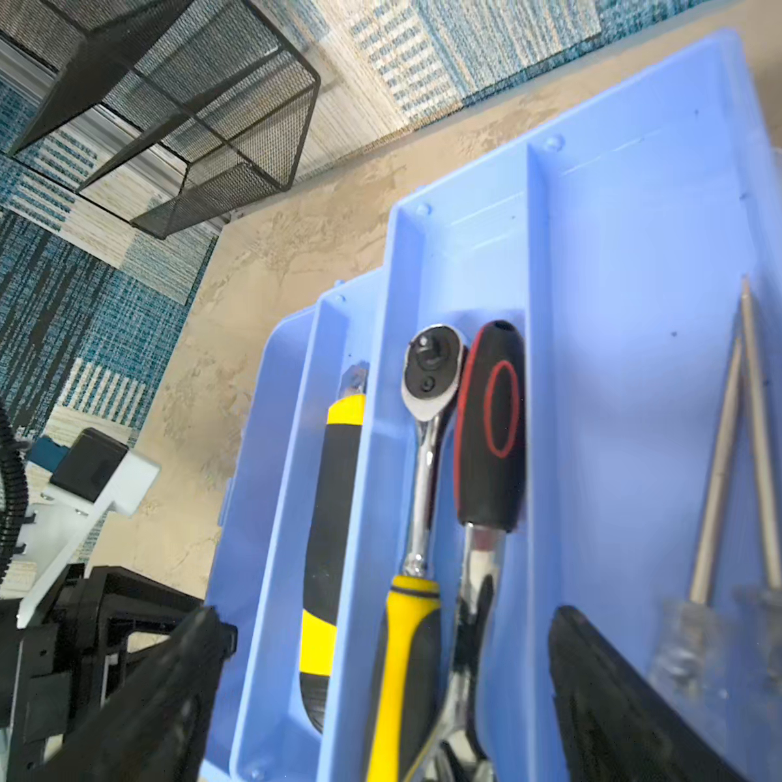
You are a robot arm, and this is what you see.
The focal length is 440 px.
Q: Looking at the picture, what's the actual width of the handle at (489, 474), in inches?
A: Roughly 1.0in.
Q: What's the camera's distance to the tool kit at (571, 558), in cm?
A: That's 15.5cm.
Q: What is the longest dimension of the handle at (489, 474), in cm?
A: My estimate is 7.3cm.
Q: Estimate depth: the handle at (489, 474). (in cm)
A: Estimated at 15.8cm.
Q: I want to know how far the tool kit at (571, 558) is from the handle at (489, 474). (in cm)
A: Roughly 3.9cm.
